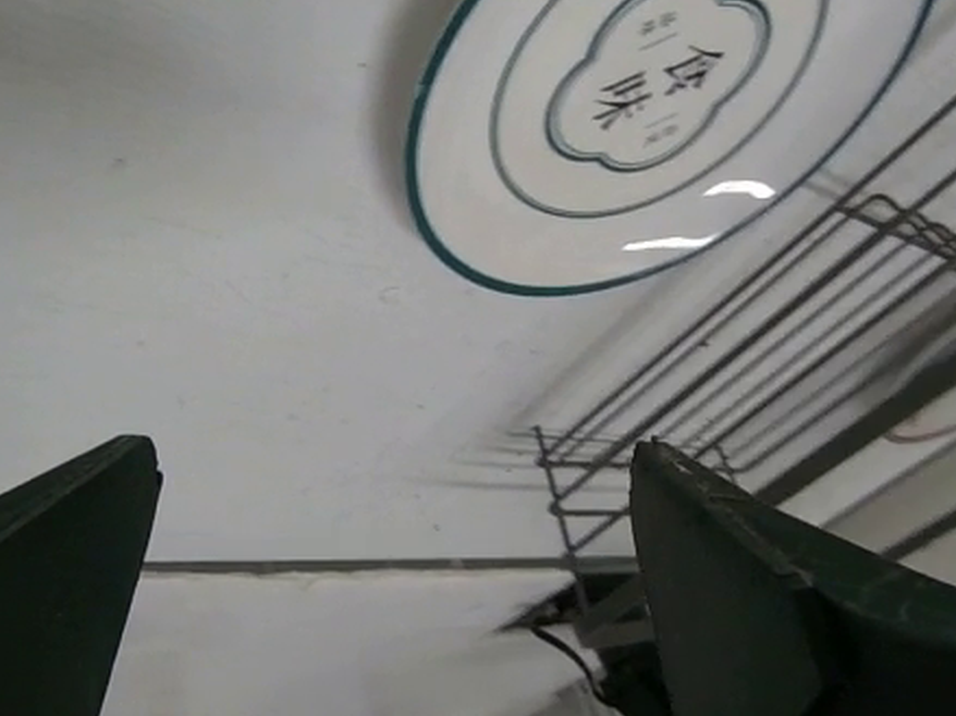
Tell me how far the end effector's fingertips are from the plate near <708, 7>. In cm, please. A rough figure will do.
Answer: Roughly 19 cm.
